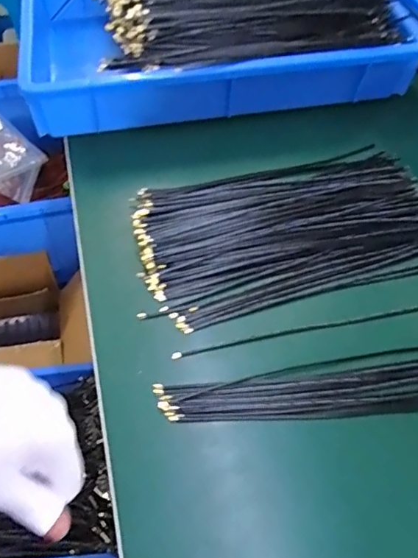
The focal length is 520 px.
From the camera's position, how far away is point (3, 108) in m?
1.142

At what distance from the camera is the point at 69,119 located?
54.2 centimetres

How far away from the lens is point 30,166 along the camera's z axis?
42.75 inches

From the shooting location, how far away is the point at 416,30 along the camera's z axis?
57.1 centimetres

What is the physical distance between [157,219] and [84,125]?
6.42 inches

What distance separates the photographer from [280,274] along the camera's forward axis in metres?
0.465

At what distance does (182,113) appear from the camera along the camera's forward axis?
1.872 feet

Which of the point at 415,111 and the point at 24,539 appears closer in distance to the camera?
the point at 415,111

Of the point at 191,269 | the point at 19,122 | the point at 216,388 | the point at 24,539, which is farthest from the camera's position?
the point at 19,122

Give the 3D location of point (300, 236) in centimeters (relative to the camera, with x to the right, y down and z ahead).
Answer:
(8.3, -3.9, 47.8)

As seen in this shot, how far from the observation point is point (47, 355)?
986 mm

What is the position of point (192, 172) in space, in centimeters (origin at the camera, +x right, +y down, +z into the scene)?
(-1.8, -11.5, 55.2)

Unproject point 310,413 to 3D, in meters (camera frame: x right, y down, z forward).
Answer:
(0.075, 0.099, 0.399)

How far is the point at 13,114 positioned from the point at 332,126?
0.857 meters

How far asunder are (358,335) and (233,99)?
28.9 cm

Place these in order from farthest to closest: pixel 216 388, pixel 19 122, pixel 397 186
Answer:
pixel 19 122 > pixel 397 186 > pixel 216 388

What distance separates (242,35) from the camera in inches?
21.61

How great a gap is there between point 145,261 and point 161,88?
0.640ft

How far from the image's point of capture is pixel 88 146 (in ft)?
1.852

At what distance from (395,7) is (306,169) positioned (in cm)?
21.2

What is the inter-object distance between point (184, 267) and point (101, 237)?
3.49 inches

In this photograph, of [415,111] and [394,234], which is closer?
[394,234]

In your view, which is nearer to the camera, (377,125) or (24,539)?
(377,125)
